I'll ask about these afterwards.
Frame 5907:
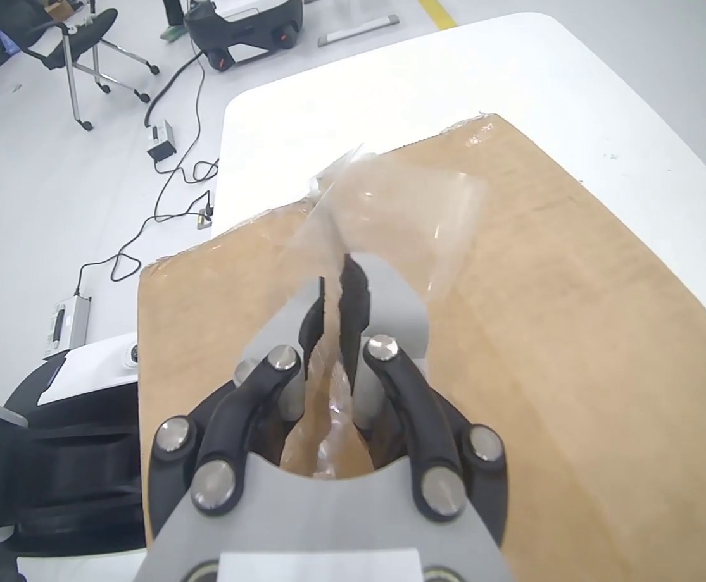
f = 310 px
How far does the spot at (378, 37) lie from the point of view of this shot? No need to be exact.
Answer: 1545 millimeters
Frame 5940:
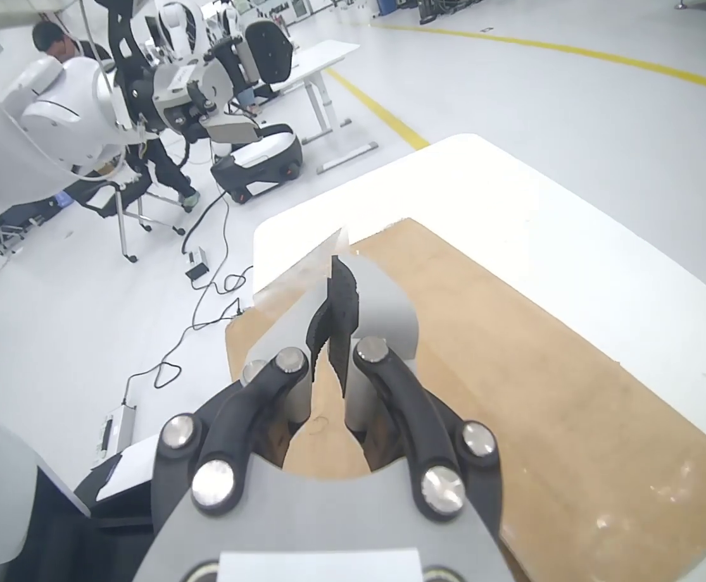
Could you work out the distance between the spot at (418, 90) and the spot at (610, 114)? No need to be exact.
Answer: 1441 millimeters
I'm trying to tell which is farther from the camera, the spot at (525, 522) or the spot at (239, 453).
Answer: the spot at (525, 522)
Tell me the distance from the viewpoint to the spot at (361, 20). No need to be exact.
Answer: 4662 millimeters
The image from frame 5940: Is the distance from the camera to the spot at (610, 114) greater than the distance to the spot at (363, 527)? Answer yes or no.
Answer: yes
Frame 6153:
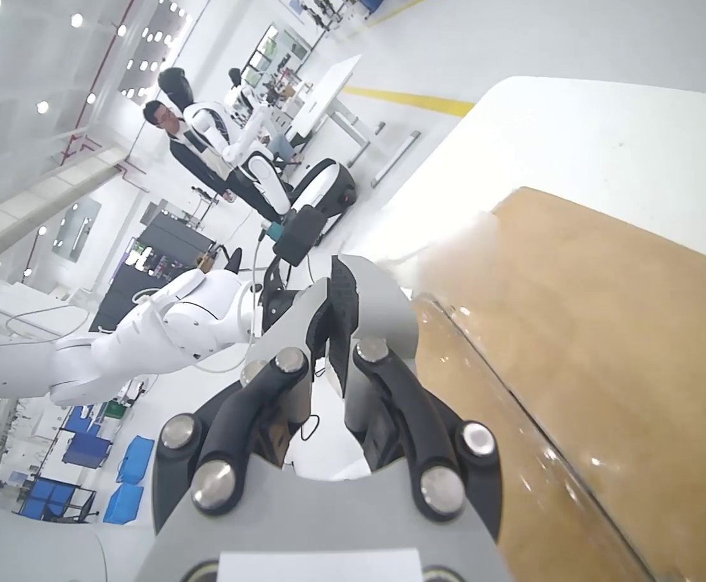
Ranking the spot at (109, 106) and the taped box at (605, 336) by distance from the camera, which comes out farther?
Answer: the spot at (109, 106)
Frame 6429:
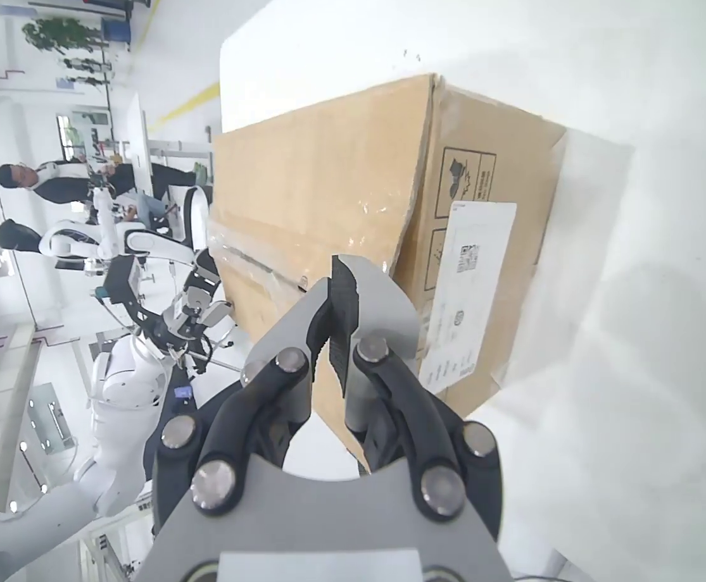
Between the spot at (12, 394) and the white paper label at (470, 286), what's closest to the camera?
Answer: the white paper label at (470, 286)
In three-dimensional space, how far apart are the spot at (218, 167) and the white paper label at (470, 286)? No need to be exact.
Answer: 305 millimeters
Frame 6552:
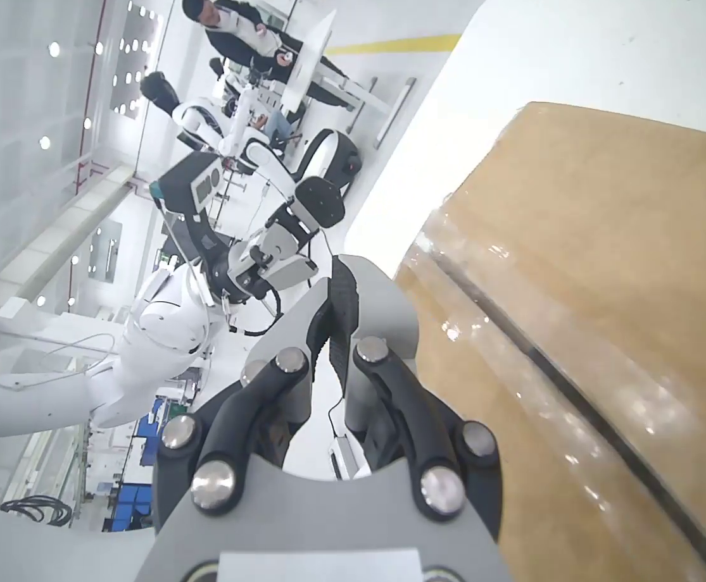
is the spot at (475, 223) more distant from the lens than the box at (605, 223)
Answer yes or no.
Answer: yes
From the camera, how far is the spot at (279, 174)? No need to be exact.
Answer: 2069 millimeters
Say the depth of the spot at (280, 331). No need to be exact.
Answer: 97 millimeters
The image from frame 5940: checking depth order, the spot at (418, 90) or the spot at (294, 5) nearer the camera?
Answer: the spot at (418, 90)
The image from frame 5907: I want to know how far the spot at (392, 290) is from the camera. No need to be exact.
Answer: 100 millimeters
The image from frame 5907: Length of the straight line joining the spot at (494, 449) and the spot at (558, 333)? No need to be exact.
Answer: 67 millimeters
